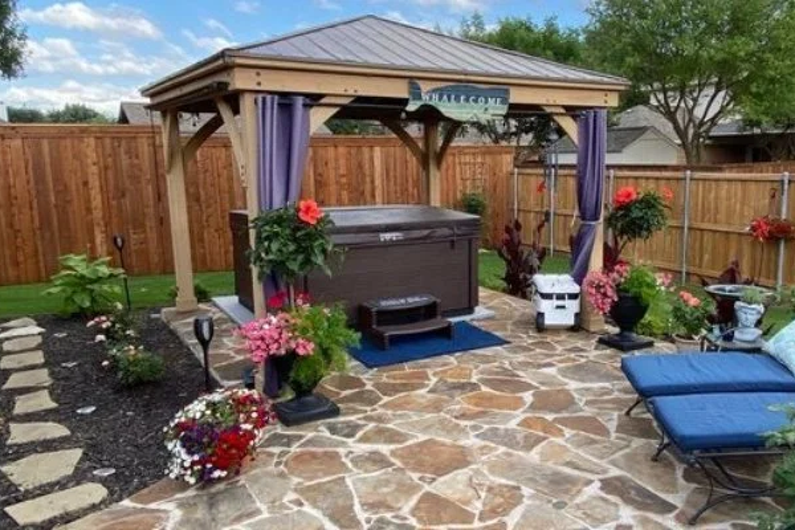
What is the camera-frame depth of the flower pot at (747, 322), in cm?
435.9
